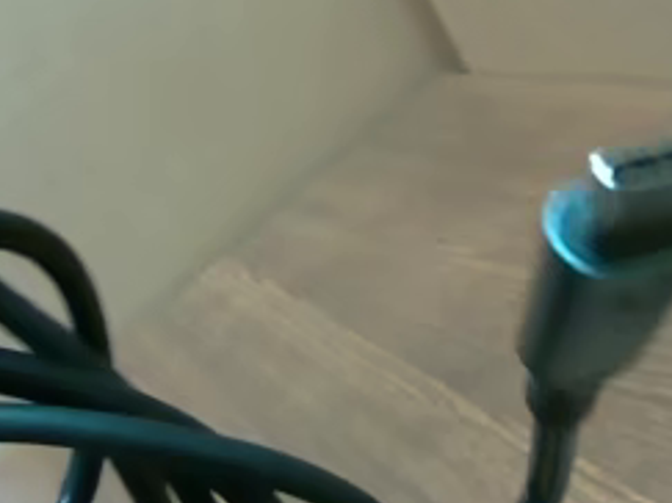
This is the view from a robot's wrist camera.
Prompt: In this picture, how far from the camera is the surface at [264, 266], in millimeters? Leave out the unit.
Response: 990

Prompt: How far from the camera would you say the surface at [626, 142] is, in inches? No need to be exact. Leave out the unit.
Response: 31

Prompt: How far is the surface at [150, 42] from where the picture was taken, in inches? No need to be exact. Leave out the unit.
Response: 39

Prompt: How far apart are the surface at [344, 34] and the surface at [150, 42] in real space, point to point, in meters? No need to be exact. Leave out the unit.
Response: 0.24

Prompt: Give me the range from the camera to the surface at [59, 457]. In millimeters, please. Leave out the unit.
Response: 893

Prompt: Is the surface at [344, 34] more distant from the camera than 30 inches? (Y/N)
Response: Y

